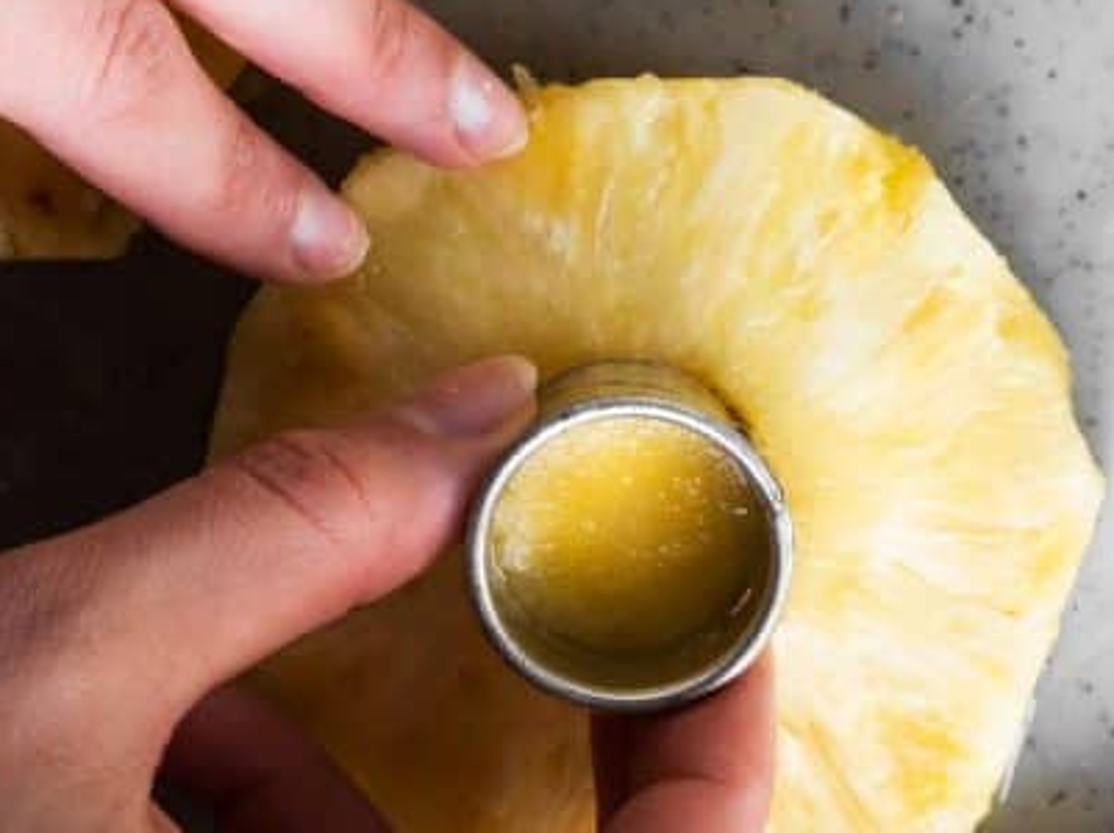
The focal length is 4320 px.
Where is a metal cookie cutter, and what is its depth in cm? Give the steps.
Position in the image: (634, 662)
Edges: (632, 709), (637, 359)
Size in pixels = √((637 − 632)² + (709 − 359)²) = 350 px
Physical size ≈ 3.8 cm
Distance from the camera = focal length × physical size / size in pixels = 4320 × 3.8 / 350 = 46.9 cm
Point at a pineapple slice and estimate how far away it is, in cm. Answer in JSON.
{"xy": [829, 415], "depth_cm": 48.2}
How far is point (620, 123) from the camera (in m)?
0.488
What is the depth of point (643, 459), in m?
0.469
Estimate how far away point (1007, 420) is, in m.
0.489
